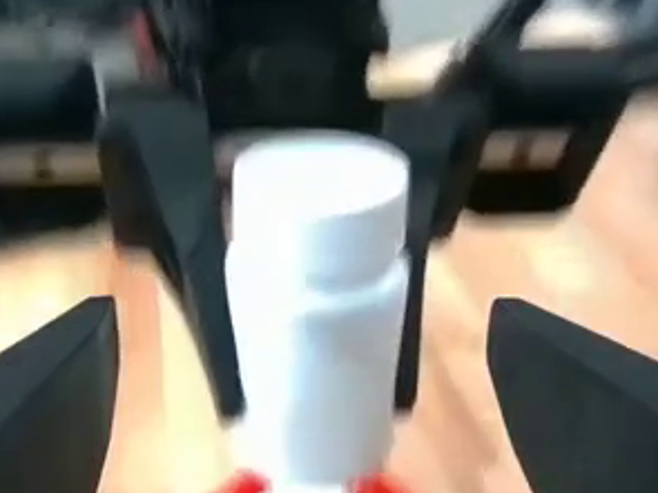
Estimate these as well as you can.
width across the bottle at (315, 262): 1.3 in
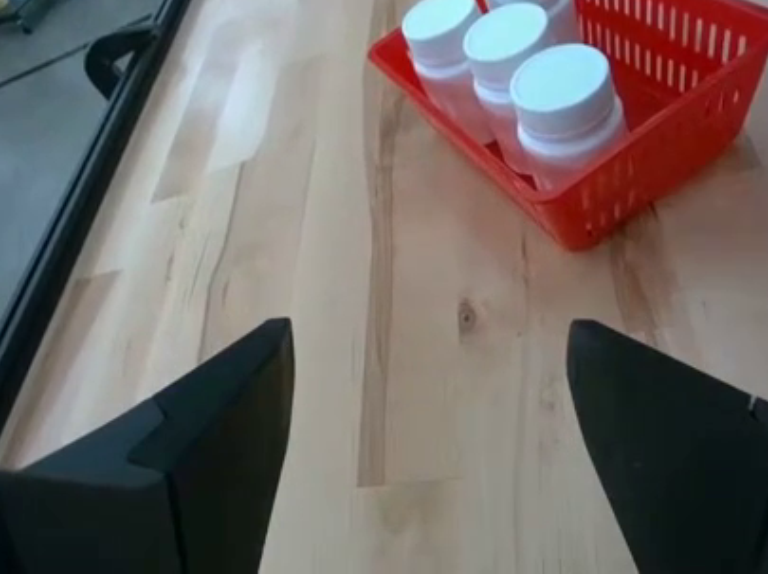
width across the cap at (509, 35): 1.5 in
